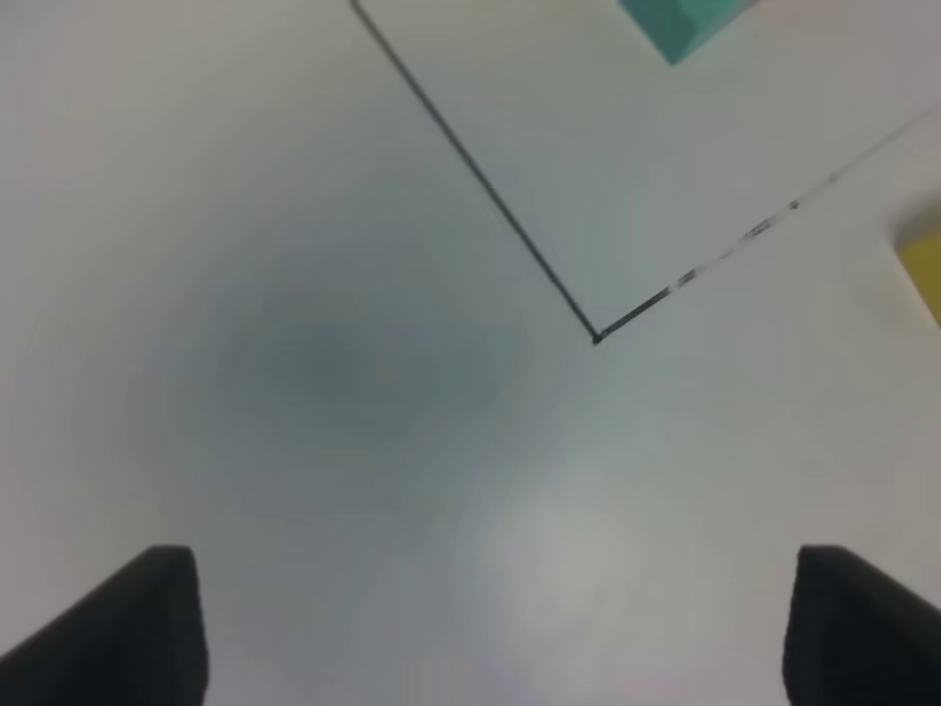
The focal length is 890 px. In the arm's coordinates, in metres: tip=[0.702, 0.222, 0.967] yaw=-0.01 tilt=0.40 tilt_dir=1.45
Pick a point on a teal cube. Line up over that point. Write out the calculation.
Teal cube: pixel (678, 25)
Where the gripper would land: (457, 431)
Error right in the image ≈ 0.081 m
Error up in the image ≈ 0.149 m
Image right, in the arm's axes = (cos(yaw), sin(yaw)) = (cos(-0.01), sin(-0.01)) = (1.000, -0.010)
Image up, in the arm's axes = (-sin(yaw), cos(yaw)) = (0.010, 1.000)
Move = error right · image right + error up · image up = 0.081 · (1.000, -0.010) + 0.149 · (0.010, 1.000) = (0.082, 0.148) m
New position = tip + move = (0.702, 0.222) + (0.082, 0.148) = (0.784, 0.370) m
Length of the move = √(0.082² + 0.148²) = 0.169 m
Lined up before moving (within 0.02 m)? 0.169 ≥ 0.02, so no
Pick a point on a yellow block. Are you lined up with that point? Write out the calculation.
Yellow block: pixel (919, 256)
Where the gripper would land: (457, 431)
Error right in the image ≈ 0.180 m
Error up in the image ≈ 0.067 m
Image right, in the arm's axes = (cos(yaw), sin(yaw)) = (cos(-0.01), sin(-0.01)) = (1.000, -0.010)
Image up, in the arm's axes = (-sin(yaw), cos(yaw)) = (0.010, 1.000)
Move = error right · image right + error up · image up = 0.180 · (1.000, -0.010) + 0.067 · (0.010, 1.000) = (0.181, 0.065) m
New position = tip + move = (0.702, 0.222) + (0.181, 0.065) = (0.883, 0.287) m
Length of the move = √(0.181² + 0.065²) = 0.192 m
Lined up (within 0.02 m)? 0.192 ≥ 0.02, so no
